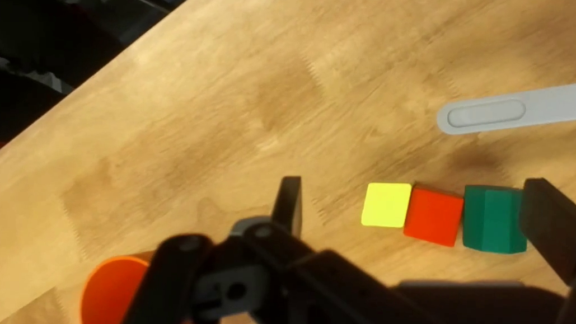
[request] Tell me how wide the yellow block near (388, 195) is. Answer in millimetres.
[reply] 29 mm
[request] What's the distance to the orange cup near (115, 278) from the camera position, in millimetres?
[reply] 286 mm
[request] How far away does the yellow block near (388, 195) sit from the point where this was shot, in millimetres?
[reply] 267 mm
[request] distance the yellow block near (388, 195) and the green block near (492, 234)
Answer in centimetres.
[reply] 6.6 cm
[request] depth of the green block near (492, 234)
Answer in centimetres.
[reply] 24.6 cm
